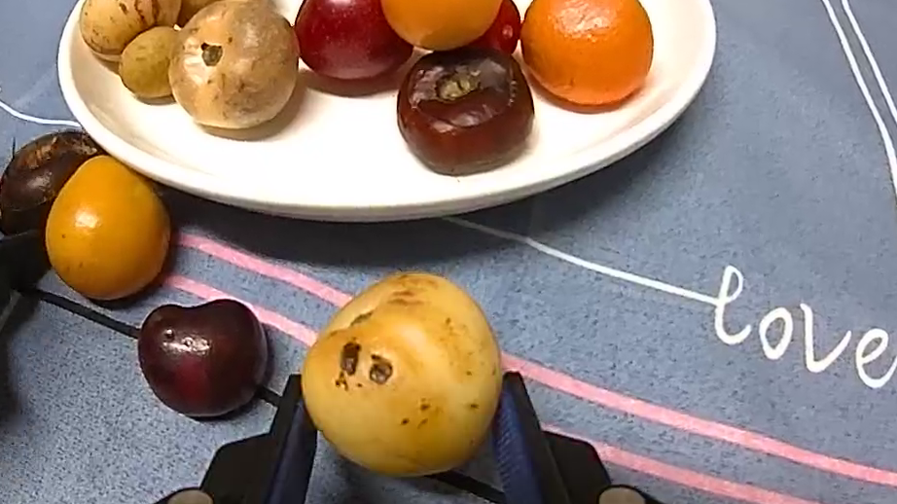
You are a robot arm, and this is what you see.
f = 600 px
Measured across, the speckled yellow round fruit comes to 3.7 centimetres.
